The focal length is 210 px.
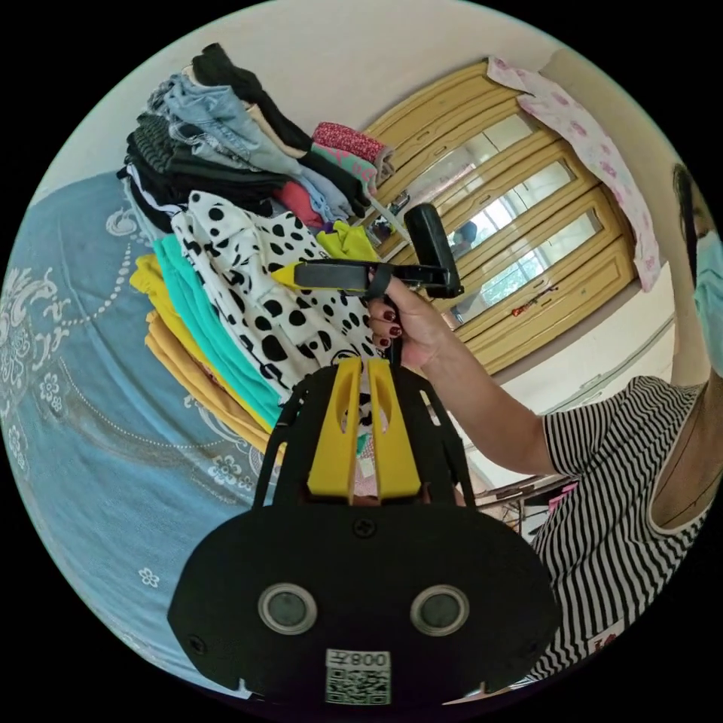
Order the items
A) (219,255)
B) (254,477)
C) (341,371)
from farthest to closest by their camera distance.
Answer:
(254,477) > (219,255) > (341,371)

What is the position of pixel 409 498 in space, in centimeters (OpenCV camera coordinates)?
(1.5, 4.3, 6.2)

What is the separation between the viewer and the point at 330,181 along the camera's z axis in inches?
28.68

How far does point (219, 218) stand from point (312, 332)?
0.192 meters

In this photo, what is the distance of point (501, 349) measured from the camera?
1.567m

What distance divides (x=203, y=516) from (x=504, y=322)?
6.266ft

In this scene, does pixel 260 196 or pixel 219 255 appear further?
pixel 260 196

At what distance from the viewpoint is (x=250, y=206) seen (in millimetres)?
442

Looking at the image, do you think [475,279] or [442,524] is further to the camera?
[475,279]

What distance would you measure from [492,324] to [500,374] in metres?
0.534

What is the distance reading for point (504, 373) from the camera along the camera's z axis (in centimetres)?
168.9

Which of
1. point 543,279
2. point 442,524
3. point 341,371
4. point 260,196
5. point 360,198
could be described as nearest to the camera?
point 442,524

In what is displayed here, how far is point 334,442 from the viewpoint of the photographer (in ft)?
0.252

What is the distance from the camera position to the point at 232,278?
213 mm

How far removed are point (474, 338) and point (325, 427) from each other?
70.48 inches

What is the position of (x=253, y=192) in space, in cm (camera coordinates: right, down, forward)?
(-31.7, -49.5, 42.0)

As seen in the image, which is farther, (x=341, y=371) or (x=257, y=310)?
(x=257, y=310)

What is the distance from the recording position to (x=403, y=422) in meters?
0.084

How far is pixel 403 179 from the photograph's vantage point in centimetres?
107.0

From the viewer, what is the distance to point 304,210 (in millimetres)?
750

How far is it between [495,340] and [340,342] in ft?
5.517

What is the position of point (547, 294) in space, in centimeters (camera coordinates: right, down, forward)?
(142.8, -58.0, 122.7)

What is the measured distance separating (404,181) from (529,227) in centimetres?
95.9
